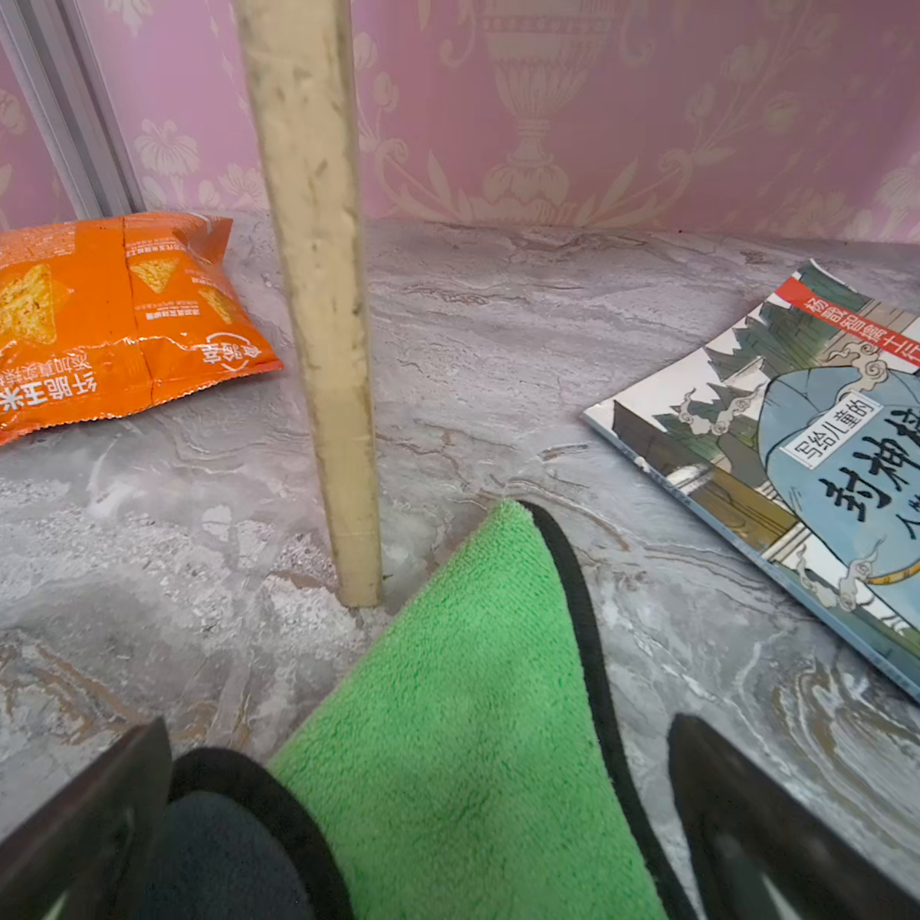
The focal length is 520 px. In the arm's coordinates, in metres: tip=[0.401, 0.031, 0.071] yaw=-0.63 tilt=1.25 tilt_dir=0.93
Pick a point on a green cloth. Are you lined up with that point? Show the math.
Green cloth: pixel (442, 768)
Spot straight below the gripper: (413, 812)
Offset right in the image ≈ 0.008 m
Offset up in the image ≈ 0.009 m
Image right, in the arm's axes = (cos(yaw), sin(yaw)) = (cos(-0.63), sin(-0.63)) = (0.808, -0.589)
Image up, in the arm's axes = (-sin(yaw), cos(yaw)) = (0.589, 0.808)
Move = offset right × image right + offset up × image up = 0.008 × (0.808, -0.589) + 0.009 × (0.589, 0.808) = (0.012, 0.003) m
Target = tip + move = (0.401, 0.031) + (0.012, 0.003) = (0.413, 0.034) m
Distance to move = √(0.012² + 0.003²) = 0.012 m
Lined up (within 0.02 m)? 0.012 < 0.02, so yes
